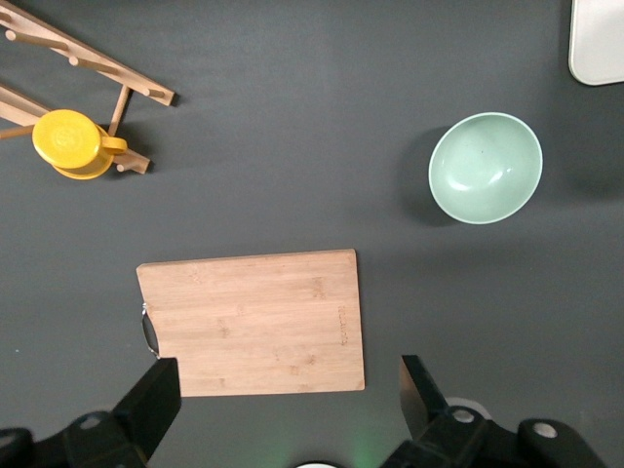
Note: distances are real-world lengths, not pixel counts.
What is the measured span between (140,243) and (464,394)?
569 mm

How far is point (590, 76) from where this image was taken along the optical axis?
1.507 feet

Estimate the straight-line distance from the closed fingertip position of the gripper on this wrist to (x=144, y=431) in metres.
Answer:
0.06

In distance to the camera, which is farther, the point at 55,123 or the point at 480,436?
the point at 55,123

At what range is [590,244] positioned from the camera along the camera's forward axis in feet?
1.74

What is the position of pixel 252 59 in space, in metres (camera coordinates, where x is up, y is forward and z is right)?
(0.230, 0.486, -0.081)

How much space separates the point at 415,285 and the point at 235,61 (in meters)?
0.40

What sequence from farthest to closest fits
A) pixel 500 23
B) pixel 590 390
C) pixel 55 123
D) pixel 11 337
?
pixel 11 337, pixel 590 390, pixel 500 23, pixel 55 123

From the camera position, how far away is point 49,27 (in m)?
0.45

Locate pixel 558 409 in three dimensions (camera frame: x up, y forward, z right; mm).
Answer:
(-282, 614, 399)

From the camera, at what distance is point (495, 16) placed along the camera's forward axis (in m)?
0.45

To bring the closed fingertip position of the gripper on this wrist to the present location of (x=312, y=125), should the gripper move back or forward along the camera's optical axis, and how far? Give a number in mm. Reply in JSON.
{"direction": "forward", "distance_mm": 341}

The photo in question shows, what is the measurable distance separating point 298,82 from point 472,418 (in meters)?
0.47

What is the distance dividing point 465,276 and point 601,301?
0.20 m

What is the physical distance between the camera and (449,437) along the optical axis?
0.10 meters

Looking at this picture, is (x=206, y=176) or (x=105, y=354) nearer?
(x=206, y=176)

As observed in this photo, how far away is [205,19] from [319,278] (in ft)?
1.23

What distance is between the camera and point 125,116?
1.694ft

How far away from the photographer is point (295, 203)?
0.54 m

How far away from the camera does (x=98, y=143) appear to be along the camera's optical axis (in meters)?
0.44

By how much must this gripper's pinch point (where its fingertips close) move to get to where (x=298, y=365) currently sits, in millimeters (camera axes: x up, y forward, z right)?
(-141, 439, -15)

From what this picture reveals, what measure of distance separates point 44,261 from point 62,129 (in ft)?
0.89

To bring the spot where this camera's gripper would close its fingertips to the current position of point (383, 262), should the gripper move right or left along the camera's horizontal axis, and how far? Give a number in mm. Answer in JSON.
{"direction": "right", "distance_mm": 111}

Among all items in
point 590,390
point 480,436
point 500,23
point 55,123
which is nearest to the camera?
point 480,436

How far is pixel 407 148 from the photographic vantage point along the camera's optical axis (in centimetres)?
50.7

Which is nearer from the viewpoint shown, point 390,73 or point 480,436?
point 480,436

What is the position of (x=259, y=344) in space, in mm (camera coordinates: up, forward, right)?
(-168, 596, -87)
